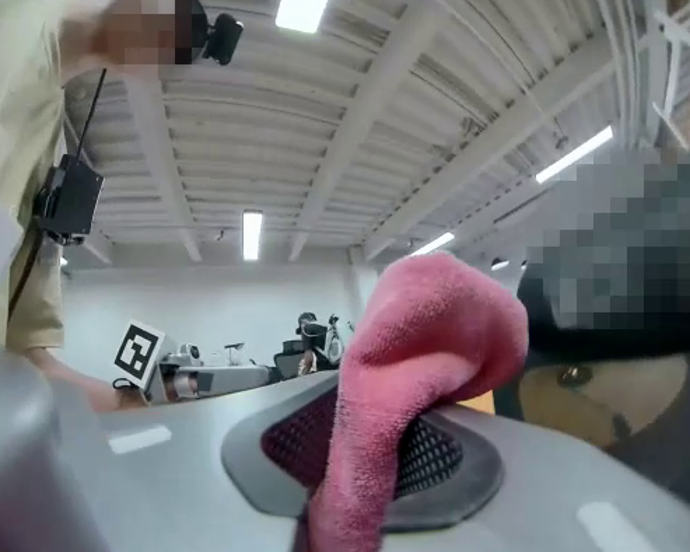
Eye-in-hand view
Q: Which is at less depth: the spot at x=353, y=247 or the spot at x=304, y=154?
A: The spot at x=304, y=154.
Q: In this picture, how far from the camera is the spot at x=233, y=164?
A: 201 cm.
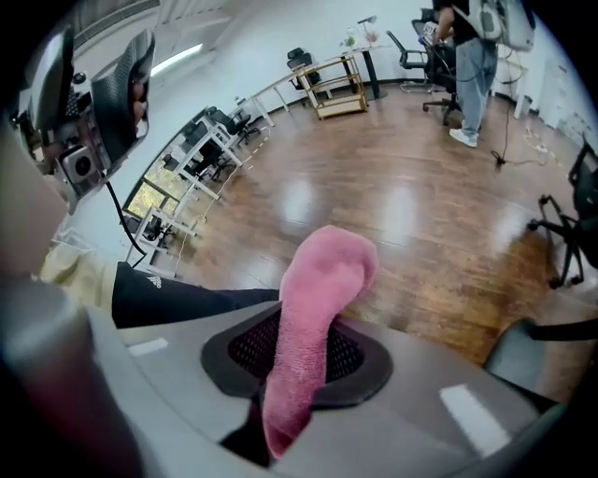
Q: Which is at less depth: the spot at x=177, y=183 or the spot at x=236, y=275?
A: The spot at x=236, y=275.
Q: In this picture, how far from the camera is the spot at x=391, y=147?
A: 91 cm.
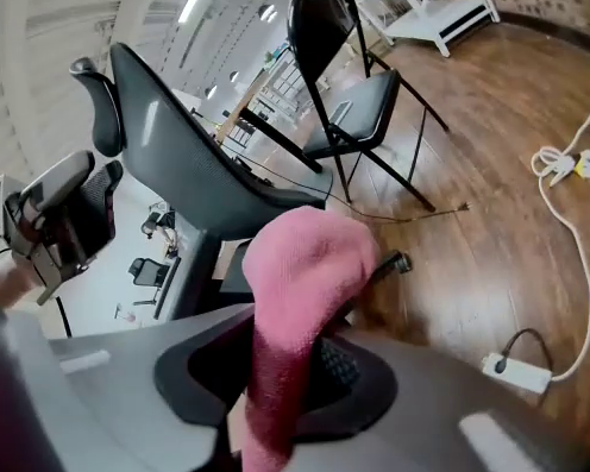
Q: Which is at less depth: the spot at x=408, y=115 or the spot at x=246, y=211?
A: The spot at x=246, y=211.
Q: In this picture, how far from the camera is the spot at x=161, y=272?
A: 221 cm.
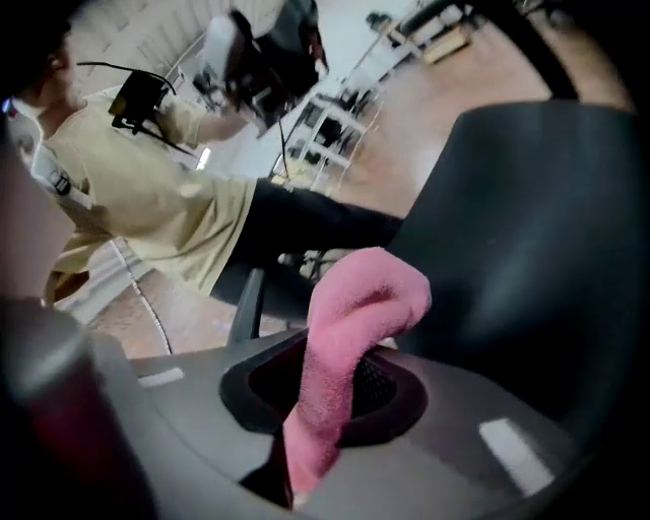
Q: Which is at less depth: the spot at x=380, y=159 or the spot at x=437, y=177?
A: The spot at x=437, y=177.
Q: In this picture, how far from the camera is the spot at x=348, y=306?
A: 8 cm.
